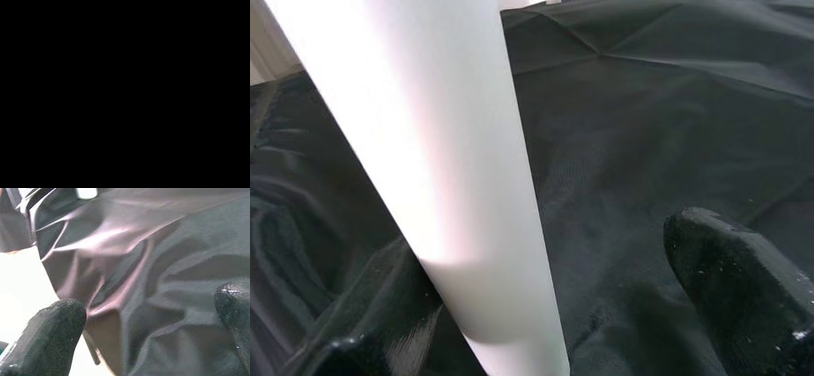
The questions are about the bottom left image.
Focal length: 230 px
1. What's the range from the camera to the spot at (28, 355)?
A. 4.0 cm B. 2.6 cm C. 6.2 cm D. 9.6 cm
C.
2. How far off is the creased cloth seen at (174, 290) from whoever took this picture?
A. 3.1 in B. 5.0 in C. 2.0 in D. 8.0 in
B.
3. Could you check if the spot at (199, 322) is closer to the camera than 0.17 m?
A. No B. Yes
B.
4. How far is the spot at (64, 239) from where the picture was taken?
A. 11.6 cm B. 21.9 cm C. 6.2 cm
B.
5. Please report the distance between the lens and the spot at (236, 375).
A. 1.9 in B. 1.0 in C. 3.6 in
C.
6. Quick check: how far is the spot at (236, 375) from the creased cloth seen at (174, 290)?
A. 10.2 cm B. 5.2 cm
B.
